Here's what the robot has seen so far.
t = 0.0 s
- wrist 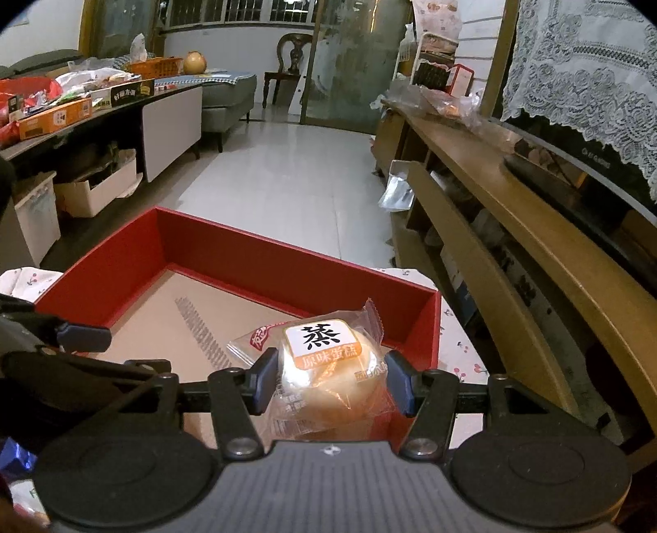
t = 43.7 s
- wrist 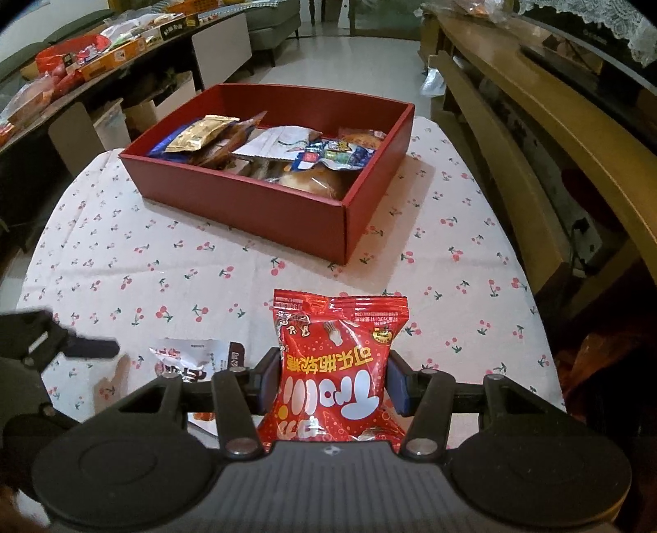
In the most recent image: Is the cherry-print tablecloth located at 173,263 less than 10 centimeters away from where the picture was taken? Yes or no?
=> no
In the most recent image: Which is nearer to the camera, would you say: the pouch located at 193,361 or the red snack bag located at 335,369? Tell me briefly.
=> The red snack bag, I think.
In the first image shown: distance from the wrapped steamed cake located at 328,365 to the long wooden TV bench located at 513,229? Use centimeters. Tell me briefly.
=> ~26.5 centimeters
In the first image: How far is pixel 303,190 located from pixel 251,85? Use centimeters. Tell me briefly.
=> Around 107.1 centimeters.
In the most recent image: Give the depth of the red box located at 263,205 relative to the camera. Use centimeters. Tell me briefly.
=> Somewhere near 23.1 centimeters.
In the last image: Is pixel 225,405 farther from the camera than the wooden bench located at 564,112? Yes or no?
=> no
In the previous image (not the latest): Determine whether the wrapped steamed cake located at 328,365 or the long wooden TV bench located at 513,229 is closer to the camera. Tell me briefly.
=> That's the wrapped steamed cake.
